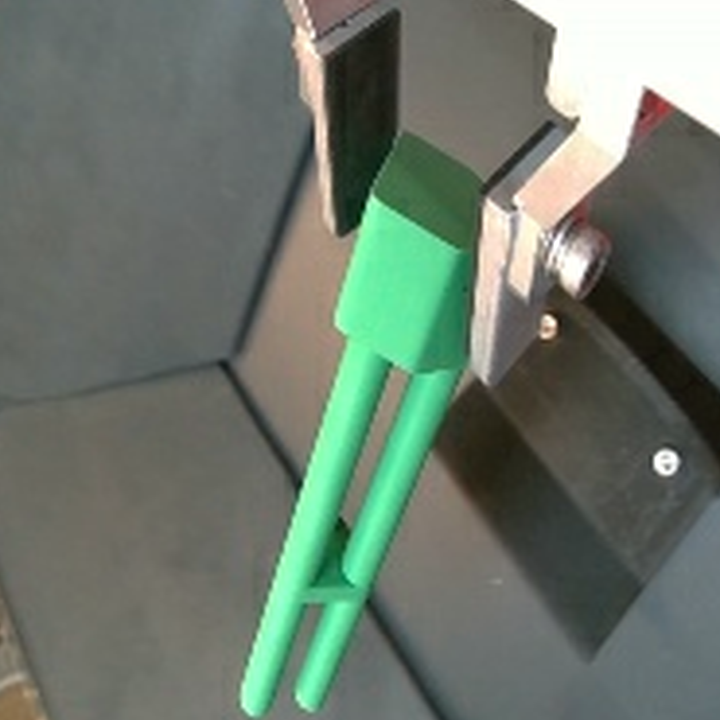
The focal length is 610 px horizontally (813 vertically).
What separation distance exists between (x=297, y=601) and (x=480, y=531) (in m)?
0.199

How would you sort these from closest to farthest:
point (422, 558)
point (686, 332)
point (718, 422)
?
point (718, 422)
point (686, 332)
point (422, 558)

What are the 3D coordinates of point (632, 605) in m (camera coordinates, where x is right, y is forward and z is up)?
(0.139, 0.297, -0.094)

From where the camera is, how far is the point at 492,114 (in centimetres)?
32.9

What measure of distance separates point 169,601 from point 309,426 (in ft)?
0.441

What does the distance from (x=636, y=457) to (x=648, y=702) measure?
9.8 centimetres

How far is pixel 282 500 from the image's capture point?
1.460 feet

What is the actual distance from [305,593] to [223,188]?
299mm

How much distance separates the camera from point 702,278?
26.7 centimetres

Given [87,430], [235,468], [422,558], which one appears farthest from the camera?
[87,430]

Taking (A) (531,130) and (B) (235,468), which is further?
(B) (235,468)

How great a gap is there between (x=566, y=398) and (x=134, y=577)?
317 mm

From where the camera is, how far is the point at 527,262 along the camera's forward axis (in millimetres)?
98

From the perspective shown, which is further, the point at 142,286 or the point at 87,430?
the point at 87,430

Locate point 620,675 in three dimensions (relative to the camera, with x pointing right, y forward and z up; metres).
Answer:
(0.136, 0.304, -0.124)

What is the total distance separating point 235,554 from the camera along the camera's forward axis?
0.435 metres

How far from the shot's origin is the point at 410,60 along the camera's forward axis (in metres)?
0.360

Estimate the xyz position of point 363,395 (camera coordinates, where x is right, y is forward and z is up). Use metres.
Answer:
(0.001, 0.139, -0.006)

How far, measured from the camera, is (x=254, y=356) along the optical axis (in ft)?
1.556

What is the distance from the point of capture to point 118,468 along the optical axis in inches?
18.75

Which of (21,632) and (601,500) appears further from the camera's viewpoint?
(21,632)

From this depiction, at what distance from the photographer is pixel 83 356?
0.491 meters

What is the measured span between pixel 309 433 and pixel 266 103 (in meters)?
0.172
